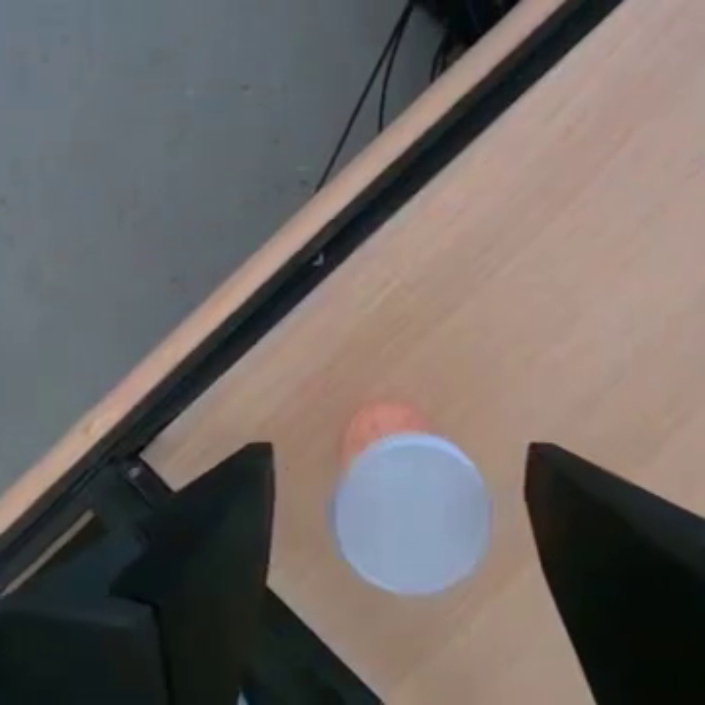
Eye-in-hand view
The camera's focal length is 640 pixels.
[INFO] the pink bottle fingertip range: 0.4 inches
